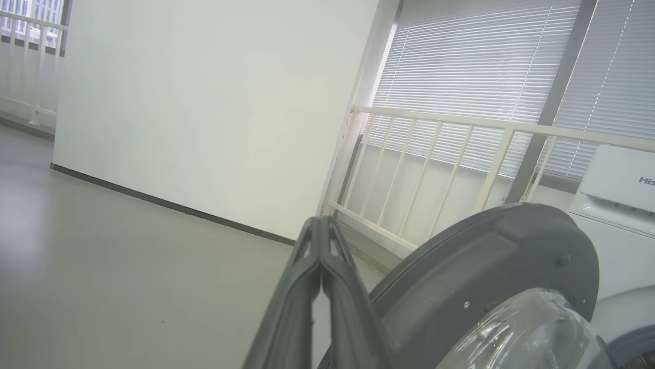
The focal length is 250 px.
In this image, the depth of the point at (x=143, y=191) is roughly 145.6 centimeters.
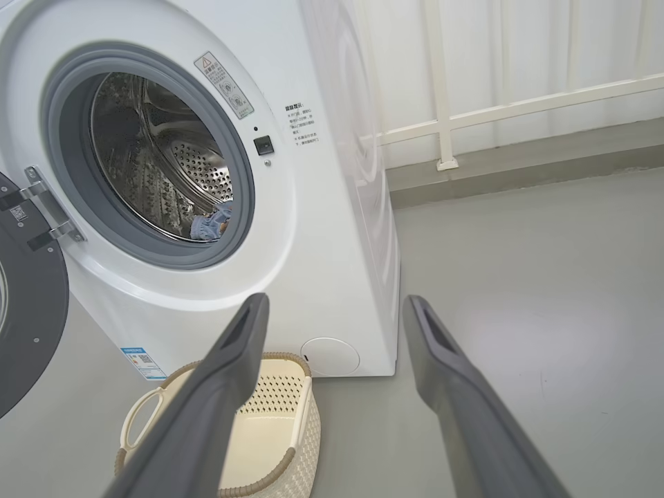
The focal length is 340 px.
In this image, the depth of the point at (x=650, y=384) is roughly 47.1 centimeters.
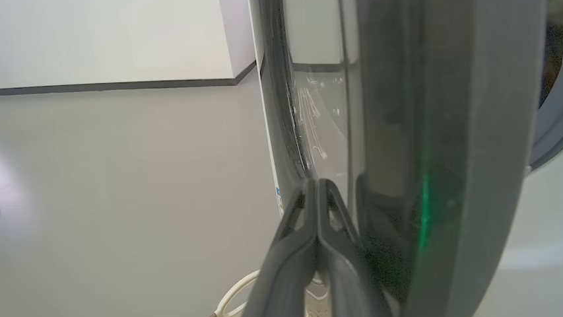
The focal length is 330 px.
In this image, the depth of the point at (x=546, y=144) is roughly 20.3 centimeters.
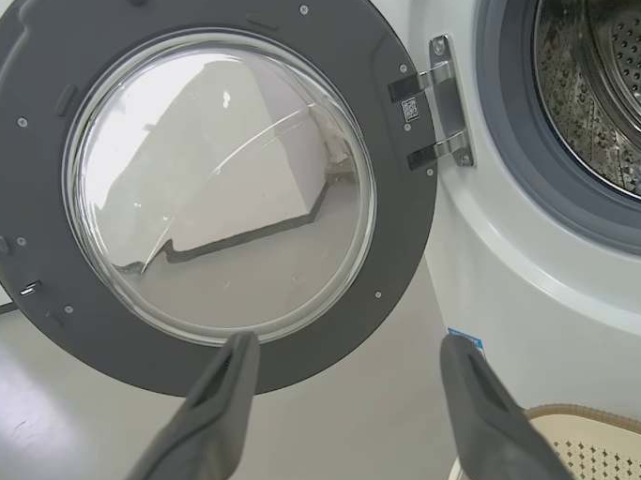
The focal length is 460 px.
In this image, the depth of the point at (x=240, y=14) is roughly 39.8 centimeters.
